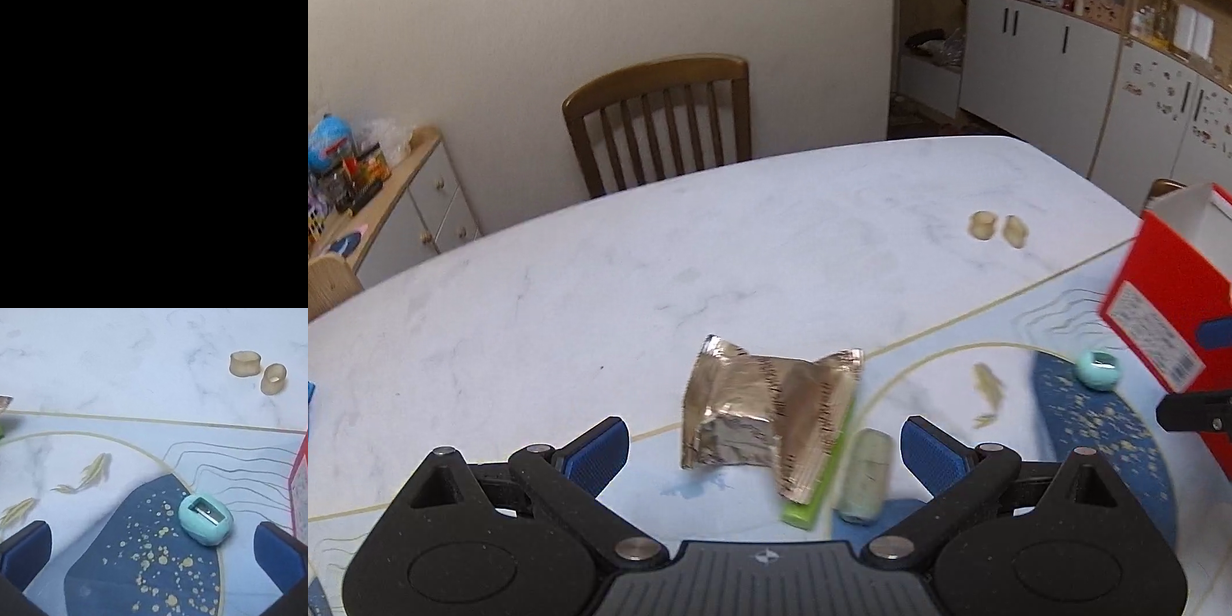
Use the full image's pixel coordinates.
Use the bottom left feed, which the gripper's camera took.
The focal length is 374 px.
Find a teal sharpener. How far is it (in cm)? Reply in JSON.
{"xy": [206, 519], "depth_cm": 24.2}
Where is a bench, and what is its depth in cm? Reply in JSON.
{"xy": [113, 329], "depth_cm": 42.3}
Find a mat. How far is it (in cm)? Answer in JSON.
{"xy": [143, 579], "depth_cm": 23.4}
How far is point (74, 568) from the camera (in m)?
0.24
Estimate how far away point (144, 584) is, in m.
0.23
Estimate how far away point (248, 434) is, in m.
0.31
